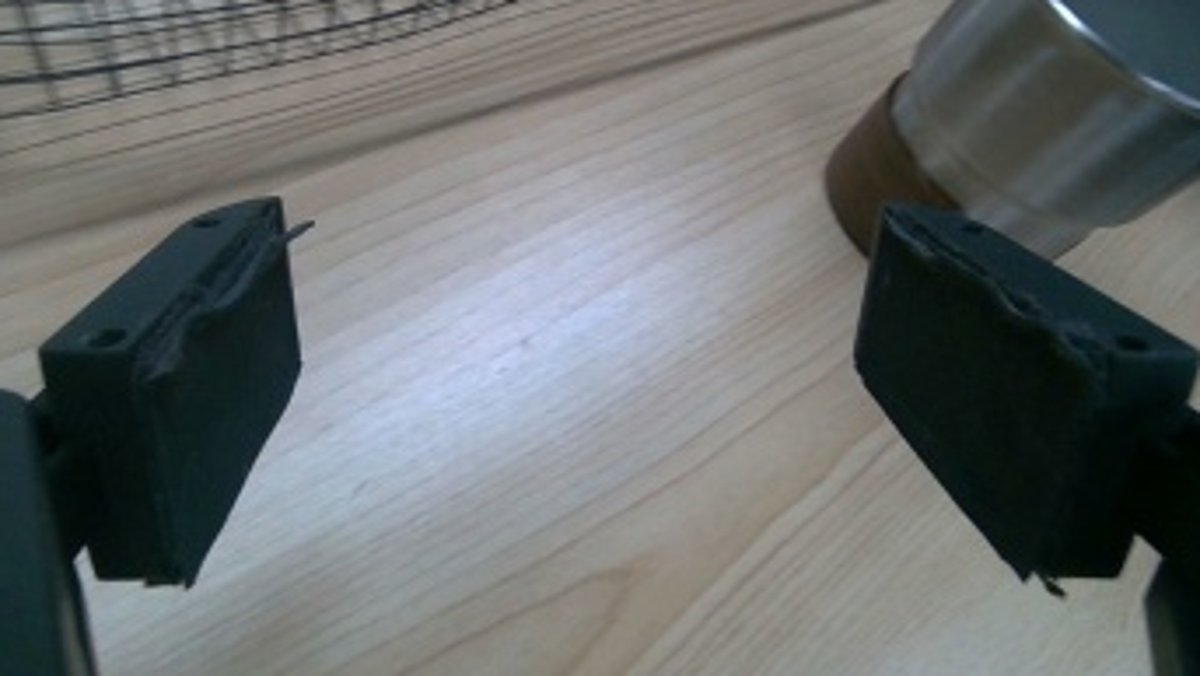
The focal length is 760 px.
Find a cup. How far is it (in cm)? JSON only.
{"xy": [1082, 82], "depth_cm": 16.2}
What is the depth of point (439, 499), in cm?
15.6
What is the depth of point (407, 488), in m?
0.16
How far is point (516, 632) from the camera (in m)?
0.15
